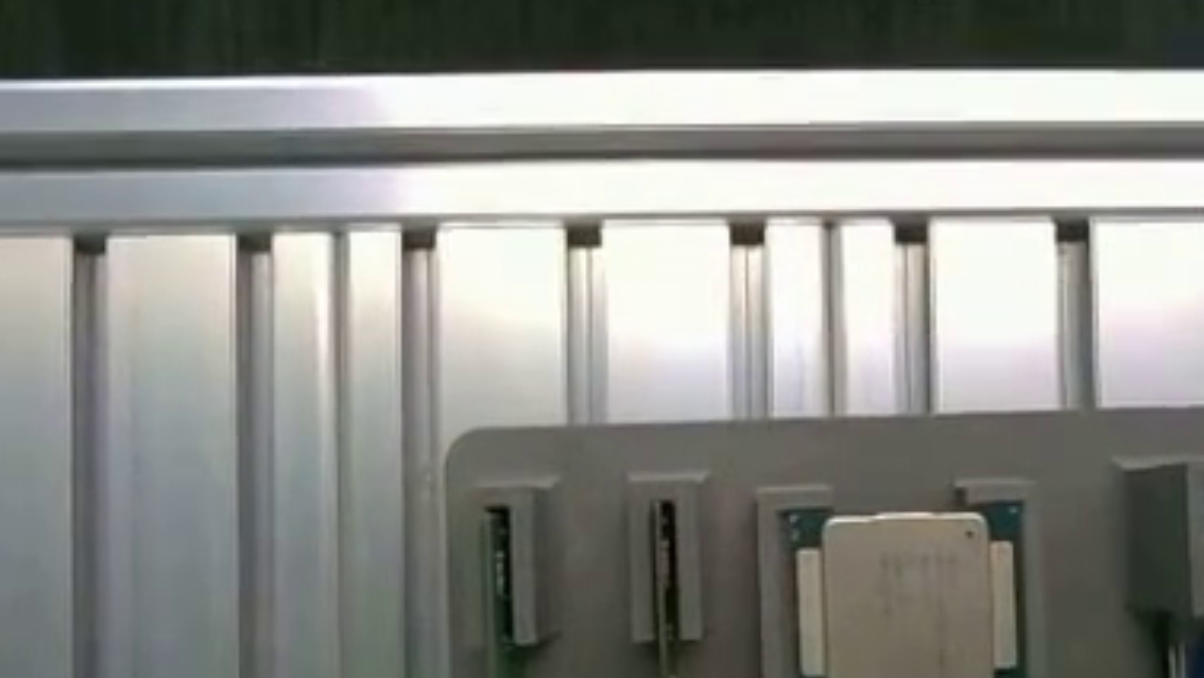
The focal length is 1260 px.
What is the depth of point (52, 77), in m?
1.14
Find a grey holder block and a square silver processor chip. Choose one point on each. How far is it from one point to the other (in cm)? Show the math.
Grey holder block: pixel (1164, 488), depth: about 27.5 cm
Square silver processor chip: pixel (903, 574), depth: about 28.3 cm
Gap across the image: about 6.0 cm
Depth gap = 28.3 - 27.5 = 0.8 cm
Total distance = sqrt(gap across the image^2 + depth gap^2) = sqrt(6.0^2 + 0.8^2) = 6.1 cm
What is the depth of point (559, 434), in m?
0.30
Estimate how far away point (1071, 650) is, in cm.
29.7
